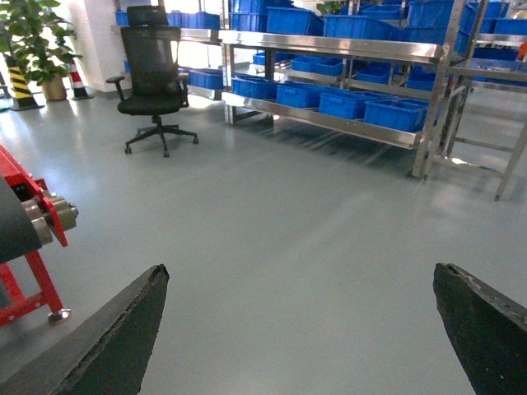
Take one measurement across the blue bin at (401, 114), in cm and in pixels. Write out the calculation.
Physical span ≈ 41.5 cm
Edge pixels: (365, 110), (425, 117)
Span in pixels = √((425 - 365)² + (117 - 110)²) = 60 px
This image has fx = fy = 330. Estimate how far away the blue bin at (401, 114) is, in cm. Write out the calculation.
Depth = focal length × physical span / span in pixels = 330 × 41.5 / 60 = 228.2 cm
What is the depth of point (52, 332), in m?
1.265
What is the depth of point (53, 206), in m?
0.587
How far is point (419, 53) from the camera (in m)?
1.993
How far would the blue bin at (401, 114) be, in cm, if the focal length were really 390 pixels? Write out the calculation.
Depth = focal length × physical span / span in pixels = 390 × 41.5 / 60 = 269.8 cm
